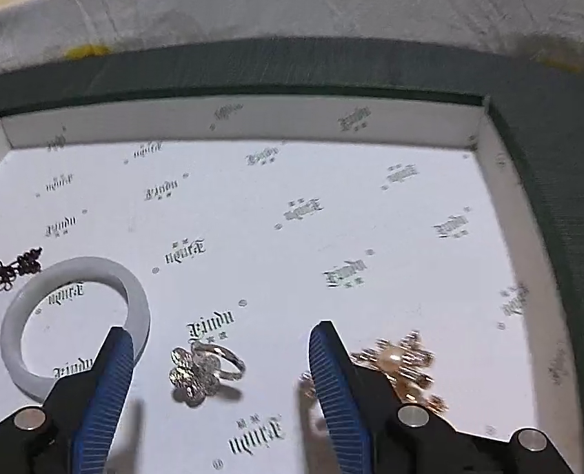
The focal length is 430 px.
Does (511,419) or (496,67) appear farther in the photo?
(496,67)

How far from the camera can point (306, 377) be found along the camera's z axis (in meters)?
0.144

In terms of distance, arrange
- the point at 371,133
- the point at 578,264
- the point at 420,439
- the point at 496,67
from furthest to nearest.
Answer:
the point at 496,67 > the point at 371,133 > the point at 578,264 > the point at 420,439

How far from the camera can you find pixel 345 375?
93 millimetres

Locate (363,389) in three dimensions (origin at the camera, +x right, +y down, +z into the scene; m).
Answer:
(0.016, 0.033, 0.088)

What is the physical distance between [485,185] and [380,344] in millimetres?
111

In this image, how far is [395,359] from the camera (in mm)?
133

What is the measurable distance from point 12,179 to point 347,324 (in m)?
0.229

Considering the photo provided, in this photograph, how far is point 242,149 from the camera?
23.6cm

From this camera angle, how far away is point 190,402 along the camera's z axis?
0.453 feet

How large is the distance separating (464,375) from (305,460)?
6.5cm

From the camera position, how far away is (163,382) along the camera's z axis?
14.3cm

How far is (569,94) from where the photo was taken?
1.021 ft

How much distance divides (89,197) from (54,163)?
5.6 cm

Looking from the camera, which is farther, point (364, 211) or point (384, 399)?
point (364, 211)

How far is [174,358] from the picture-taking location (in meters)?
0.149

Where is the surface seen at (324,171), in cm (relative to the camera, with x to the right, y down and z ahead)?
(1.7, -3.4, 21.9)
